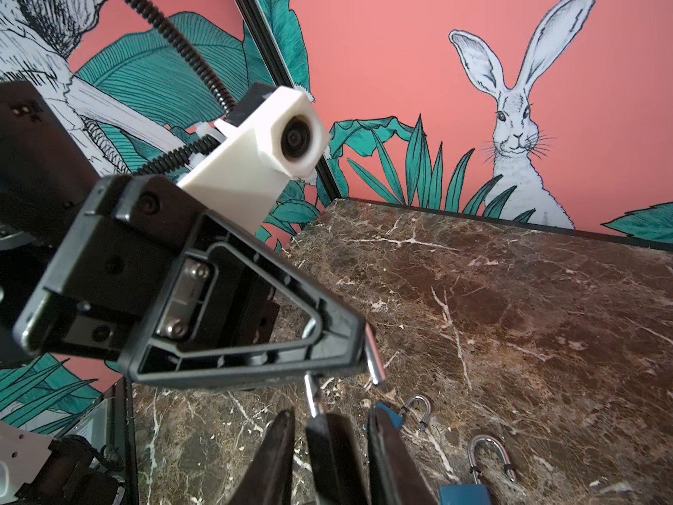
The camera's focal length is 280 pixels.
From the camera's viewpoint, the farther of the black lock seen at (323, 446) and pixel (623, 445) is pixel (623, 445).
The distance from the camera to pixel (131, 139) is 59.5 centimeters.
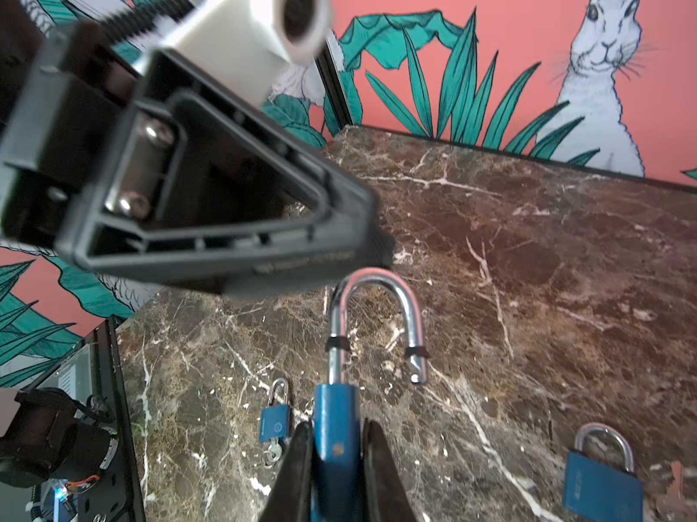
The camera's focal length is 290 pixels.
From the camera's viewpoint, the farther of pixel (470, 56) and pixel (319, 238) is pixel (470, 56).
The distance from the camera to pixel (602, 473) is 23.4 centimeters.
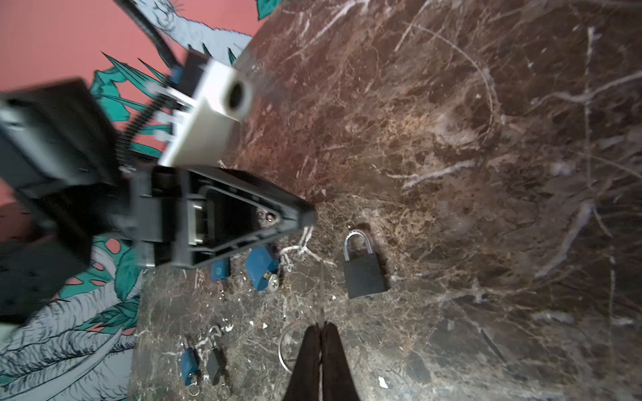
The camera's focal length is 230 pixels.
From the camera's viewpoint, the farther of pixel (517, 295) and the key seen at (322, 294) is the key seen at (322, 294).
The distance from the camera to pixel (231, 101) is 17.2 centimeters.
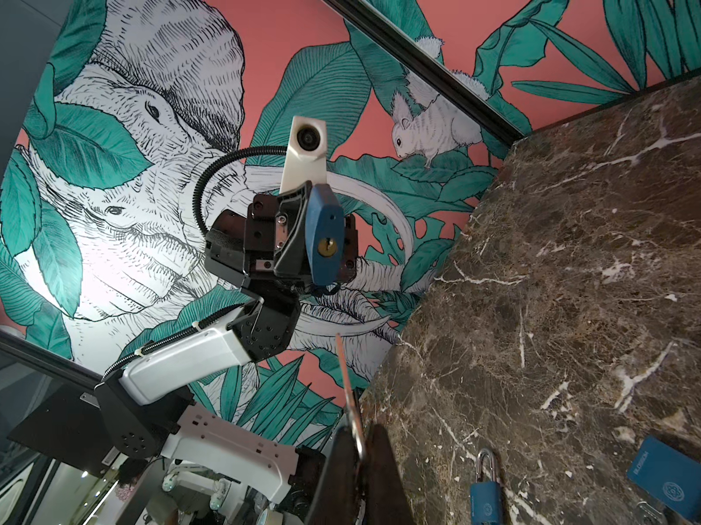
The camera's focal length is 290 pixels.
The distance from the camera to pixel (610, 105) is 46.6 centimeters.
